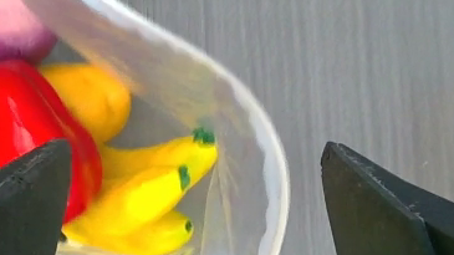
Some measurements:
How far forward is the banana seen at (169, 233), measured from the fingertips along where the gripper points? 47 mm
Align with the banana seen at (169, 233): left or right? left
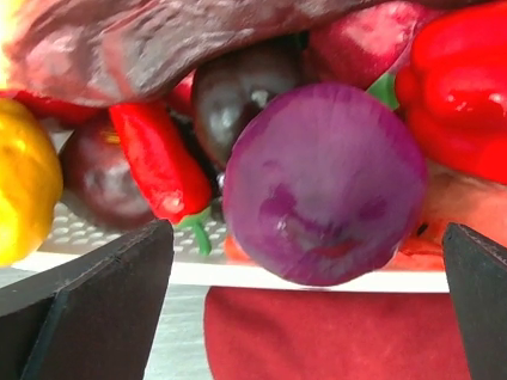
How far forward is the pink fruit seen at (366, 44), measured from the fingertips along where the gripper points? 102 mm
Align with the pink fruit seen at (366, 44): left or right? right
